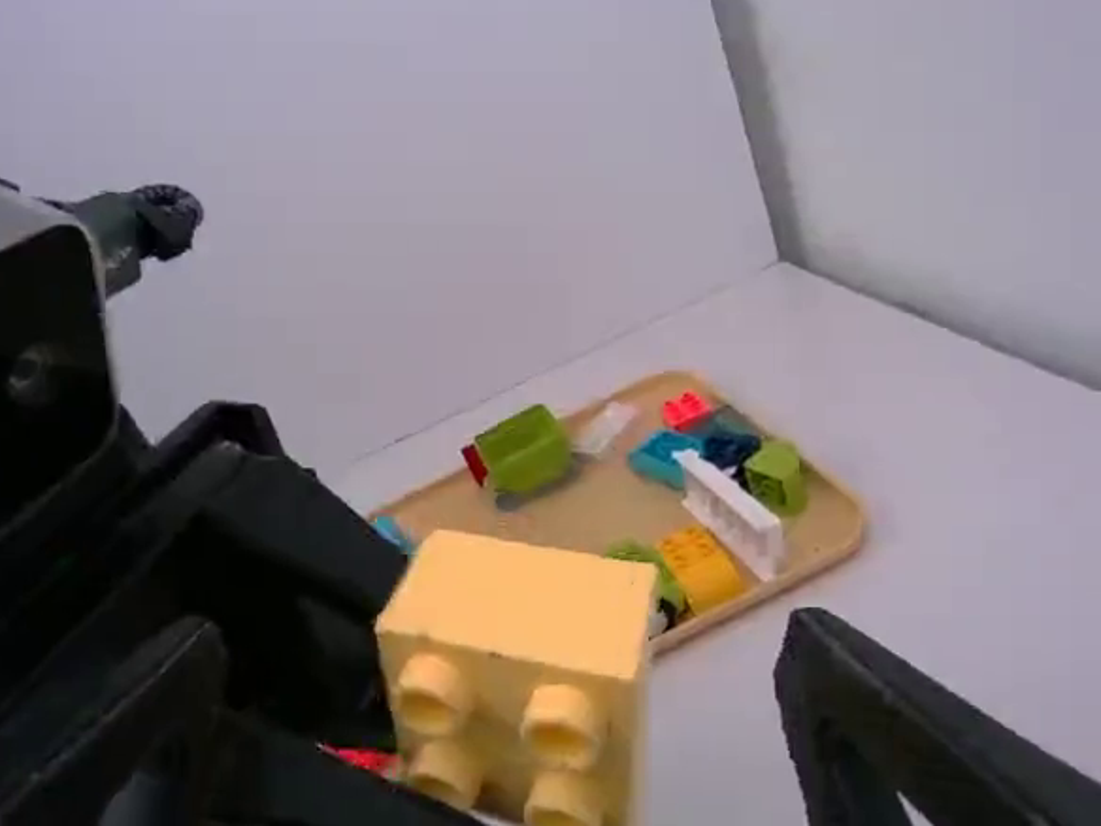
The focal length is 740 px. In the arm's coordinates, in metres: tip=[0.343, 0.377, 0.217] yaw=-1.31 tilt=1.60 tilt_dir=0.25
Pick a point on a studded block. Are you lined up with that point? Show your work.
Studded block: pixel (517, 645)
Spot straight below the gripper: (505, 653)
Error right in the picture ~ 0.005 m
Error up in the picture ~ -0.006 m
Picture right, in the arm's axes = (cos(yaw), sin(yaw)) = (cos(-1.31), sin(-1.31)) = (0.258, -0.966)
Picture up, in the arm's axes = (-sin(yaw), cos(yaw)) = (0.966, 0.258)
Move = error right * picture right + error up * picture up = 0.005 * (0.258, -0.966) + (-0.006) * (0.966, 0.258) = (-0.005, -0.006) m
Target = tip + move = (0.343, 0.377) + (-0.005, -0.006) = (0.338, 0.371) m
Length of the move = sqrt((-0.005)**2 + (-0.006)**2) = 0.008 m
Lined up (within 0.02 m)? 0.008 < 0.02, so yes
